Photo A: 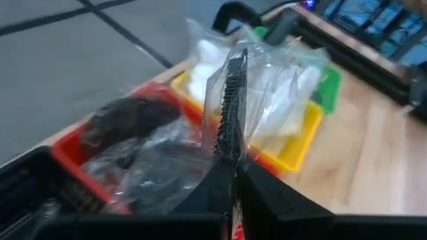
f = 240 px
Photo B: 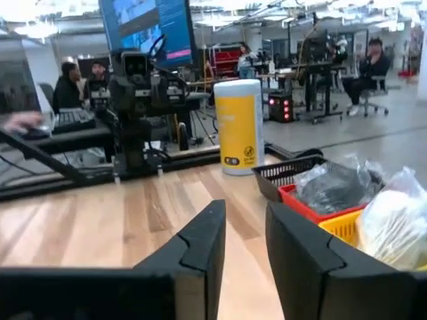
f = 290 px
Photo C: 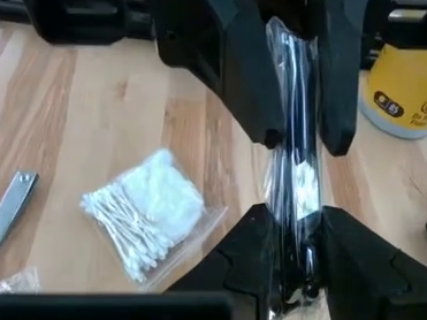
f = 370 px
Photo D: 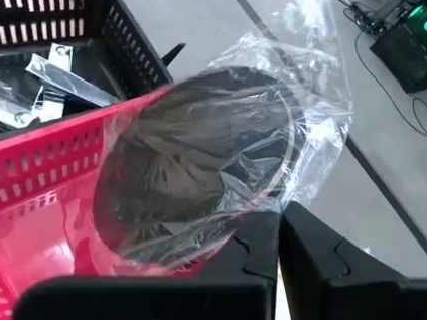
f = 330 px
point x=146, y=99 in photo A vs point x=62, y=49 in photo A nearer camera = point x=146, y=99 in photo A
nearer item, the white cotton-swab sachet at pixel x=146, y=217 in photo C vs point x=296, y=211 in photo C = point x=296, y=211 in photo C
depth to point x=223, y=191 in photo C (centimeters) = 36
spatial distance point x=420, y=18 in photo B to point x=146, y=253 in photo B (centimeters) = 667
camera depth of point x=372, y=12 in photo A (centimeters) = 258
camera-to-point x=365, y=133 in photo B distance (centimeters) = 399
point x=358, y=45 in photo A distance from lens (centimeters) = 61
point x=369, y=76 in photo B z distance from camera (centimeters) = 488
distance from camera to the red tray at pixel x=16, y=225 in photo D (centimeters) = 21
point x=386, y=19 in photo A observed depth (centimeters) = 248
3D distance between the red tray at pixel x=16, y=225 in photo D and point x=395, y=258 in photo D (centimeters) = 165
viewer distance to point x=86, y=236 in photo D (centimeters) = 22
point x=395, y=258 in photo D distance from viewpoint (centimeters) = 147
